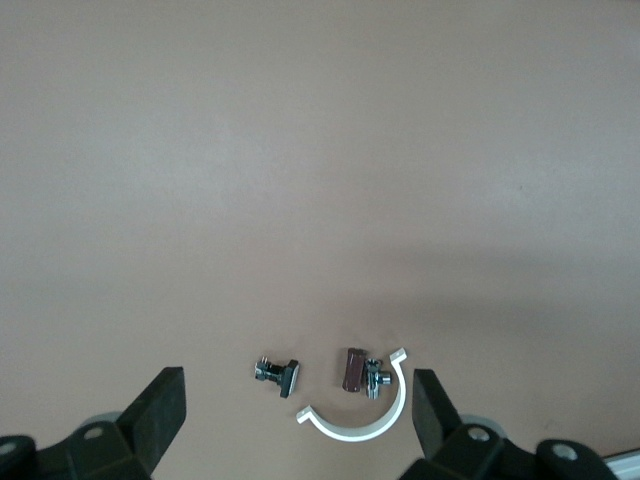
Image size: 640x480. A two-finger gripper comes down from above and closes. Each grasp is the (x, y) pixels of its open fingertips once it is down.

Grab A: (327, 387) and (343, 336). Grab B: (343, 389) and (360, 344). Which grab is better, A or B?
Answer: B

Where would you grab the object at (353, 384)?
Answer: [[342, 351], [383, 389]]

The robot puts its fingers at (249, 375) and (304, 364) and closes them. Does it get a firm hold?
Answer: Yes

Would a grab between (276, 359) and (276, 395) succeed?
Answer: Yes

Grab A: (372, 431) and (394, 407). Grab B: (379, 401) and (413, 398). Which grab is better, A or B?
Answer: B

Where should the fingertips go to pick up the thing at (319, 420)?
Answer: [[374, 406], [392, 432]]

